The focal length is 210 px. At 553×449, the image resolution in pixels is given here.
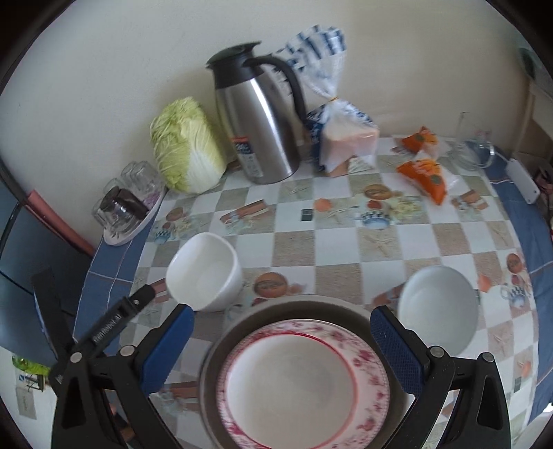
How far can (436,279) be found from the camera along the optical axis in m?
0.20

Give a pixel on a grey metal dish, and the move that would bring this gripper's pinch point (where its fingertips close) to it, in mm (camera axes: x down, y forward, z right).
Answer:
(277, 306), offset (31, 93, -4)

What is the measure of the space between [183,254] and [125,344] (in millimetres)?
240

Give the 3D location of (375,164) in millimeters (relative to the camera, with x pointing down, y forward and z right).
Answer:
(-157, 374, 192)

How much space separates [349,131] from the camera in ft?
0.96

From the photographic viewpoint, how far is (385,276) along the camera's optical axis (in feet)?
0.87

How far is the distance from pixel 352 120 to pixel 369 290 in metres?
0.27

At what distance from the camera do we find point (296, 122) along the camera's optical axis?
0.36m

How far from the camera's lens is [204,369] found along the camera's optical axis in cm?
20.3

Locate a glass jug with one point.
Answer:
[474, 152]

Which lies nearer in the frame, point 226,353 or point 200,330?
point 226,353

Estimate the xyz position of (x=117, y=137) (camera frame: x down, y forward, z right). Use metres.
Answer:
(-0.320, 0.442, -0.494)

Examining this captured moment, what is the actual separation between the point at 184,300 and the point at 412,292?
11.66 inches

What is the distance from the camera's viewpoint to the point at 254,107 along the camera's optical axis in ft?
0.96

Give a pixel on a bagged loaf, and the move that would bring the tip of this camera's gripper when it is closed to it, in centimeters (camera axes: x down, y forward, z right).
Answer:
(346, 138), offset (-20.2, 16.6, 10.3)

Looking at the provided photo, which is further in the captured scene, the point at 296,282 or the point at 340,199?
the point at 340,199

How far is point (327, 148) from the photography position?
0.31 meters

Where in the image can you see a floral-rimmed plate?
(301, 383)

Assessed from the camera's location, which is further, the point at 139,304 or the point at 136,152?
the point at 136,152

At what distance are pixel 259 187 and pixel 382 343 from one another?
14.97 inches

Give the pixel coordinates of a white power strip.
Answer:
[522,180]

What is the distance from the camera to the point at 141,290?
183 mm
